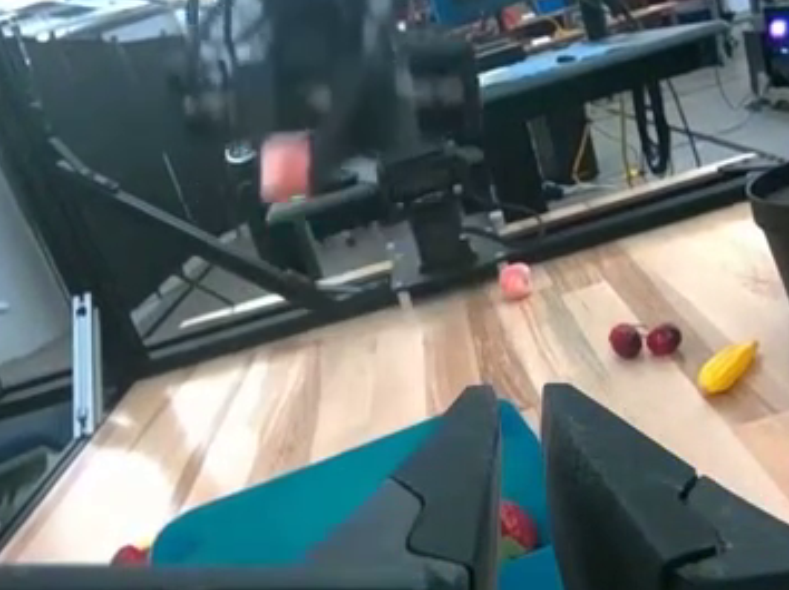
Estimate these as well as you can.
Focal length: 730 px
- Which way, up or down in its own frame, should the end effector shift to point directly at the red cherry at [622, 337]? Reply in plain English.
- In the end effector's frame, the vertical direction toward the red cherry at [622, 337] is down.
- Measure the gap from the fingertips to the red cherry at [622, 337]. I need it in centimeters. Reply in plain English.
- The distance from the fingertips to the red cherry at [622, 337] is 42.0 centimetres.
